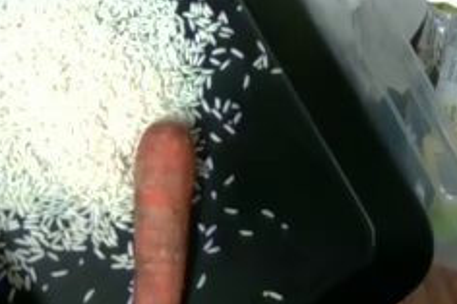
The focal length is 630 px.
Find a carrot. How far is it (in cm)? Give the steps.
Position in the image: (163, 152)
Opposite edges: (136, 269), (184, 270)
Span in pixels = sqrt((184 - 136)^2 + (270 - 269)^2) = 48 px
Physical span: about 2.1 cm
Distance = focal length * physical span / span in pixels = 630 * 2.1 / 48 = 27.6 cm
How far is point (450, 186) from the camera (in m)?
0.255
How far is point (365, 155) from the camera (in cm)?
30.7
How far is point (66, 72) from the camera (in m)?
0.288
